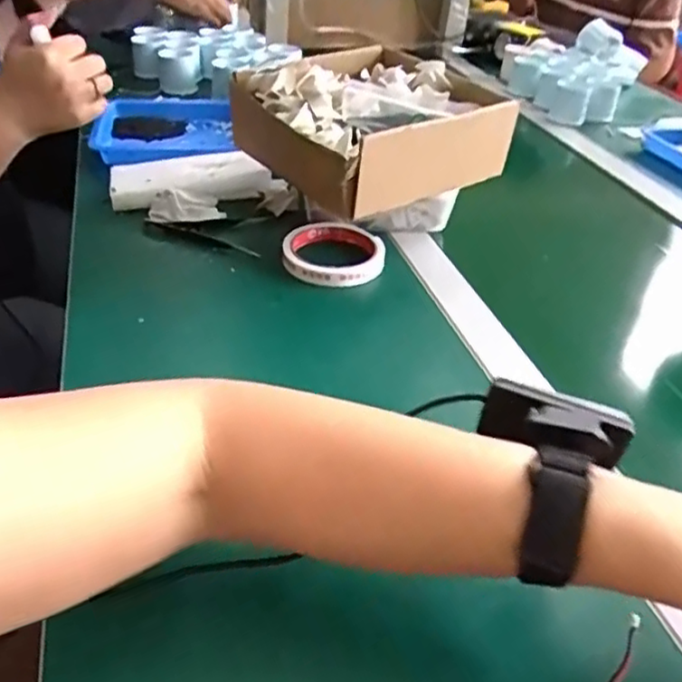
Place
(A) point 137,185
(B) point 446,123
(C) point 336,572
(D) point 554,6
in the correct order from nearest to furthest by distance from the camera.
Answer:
(C) point 336,572, (B) point 446,123, (A) point 137,185, (D) point 554,6

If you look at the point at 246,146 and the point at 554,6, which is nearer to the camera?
the point at 246,146

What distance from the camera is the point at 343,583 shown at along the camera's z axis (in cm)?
33.1

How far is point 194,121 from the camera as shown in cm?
85.8

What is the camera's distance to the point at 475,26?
126.1 centimetres

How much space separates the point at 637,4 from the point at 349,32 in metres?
0.941

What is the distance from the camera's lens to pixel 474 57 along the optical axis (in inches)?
48.63

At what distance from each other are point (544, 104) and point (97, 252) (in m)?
0.754

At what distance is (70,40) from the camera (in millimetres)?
621

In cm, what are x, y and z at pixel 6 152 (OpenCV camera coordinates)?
(-31.9, -18.0, 63.5)

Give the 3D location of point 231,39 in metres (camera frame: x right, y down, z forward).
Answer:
(-0.174, -0.479, 1.057)

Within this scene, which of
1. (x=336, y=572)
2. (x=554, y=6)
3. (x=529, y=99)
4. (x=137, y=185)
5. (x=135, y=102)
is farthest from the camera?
(x=554, y=6)

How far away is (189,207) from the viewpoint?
0.651 m

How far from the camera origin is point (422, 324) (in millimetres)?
598

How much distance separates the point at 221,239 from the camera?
0.622 meters

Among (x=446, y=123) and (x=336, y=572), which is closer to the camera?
(x=336, y=572)

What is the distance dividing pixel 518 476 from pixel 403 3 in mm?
1114

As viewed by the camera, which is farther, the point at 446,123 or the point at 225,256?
the point at 225,256

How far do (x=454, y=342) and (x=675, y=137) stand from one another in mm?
585

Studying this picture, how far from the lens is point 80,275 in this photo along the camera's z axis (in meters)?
0.614

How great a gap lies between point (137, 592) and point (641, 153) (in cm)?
87.9

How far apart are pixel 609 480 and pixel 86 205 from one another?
1.881 feet

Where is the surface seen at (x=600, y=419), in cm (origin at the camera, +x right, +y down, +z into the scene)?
(12.2, 3.7, 31.4)
